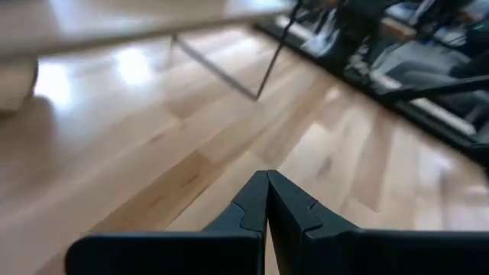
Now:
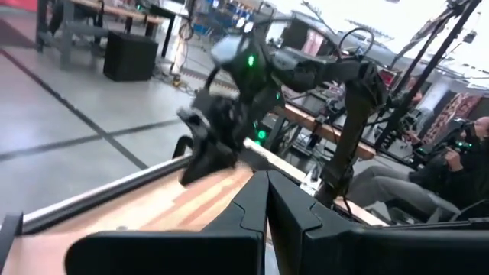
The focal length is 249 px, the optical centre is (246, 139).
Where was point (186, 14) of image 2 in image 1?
out of view
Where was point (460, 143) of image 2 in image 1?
out of view
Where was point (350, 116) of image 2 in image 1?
moved
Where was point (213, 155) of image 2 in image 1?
moved
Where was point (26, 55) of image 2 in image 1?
out of view
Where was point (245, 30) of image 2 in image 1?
moved
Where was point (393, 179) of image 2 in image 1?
[429, 74]
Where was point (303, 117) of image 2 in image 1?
out of view
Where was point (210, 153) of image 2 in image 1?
moved
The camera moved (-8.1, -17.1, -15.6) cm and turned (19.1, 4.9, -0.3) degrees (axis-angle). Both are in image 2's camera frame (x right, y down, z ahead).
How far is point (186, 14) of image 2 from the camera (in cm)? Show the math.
Match in image 1: out of view, so can't triangulate
Estimated depth ≈ 416.1 cm
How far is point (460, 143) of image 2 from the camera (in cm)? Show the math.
Match in image 1: out of view, so can't triangulate
Estimated depth ≈ 165.3 cm
